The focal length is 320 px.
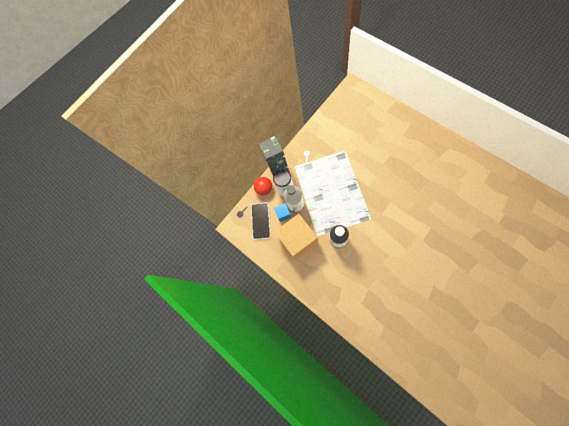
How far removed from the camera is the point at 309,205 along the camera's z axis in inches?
48.35

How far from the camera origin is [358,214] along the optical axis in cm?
119.4

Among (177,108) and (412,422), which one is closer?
(177,108)

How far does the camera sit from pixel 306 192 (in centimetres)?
124.5

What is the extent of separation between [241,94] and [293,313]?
1.319m

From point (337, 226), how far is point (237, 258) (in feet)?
3.975

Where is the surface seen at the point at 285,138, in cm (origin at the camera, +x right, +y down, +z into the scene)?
(0.7, -48.2, 208.4)

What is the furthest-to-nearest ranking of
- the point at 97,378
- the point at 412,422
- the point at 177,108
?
the point at 97,378 → the point at 412,422 → the point at 177,108

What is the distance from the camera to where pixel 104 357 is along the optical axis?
2.089 m

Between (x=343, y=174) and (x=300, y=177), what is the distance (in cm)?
16.9

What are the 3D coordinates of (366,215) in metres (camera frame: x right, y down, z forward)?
(0.304, 0.009, 1.189)

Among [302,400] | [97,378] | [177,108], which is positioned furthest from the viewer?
[97,378]

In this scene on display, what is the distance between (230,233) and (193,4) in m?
0.763

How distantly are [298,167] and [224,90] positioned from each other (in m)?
0.442

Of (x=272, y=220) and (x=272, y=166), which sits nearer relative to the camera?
(x=272, y=166)

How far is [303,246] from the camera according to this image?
109.0 centimetres

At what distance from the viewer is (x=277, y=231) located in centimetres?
111.7

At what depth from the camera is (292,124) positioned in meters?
2.038

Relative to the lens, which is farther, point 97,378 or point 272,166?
point 97,378

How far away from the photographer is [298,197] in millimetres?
1105

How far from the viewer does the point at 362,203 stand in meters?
1.204

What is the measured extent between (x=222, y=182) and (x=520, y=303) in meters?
1.406

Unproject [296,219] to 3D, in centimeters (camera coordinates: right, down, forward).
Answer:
(4.1, 2.4, 111.9)
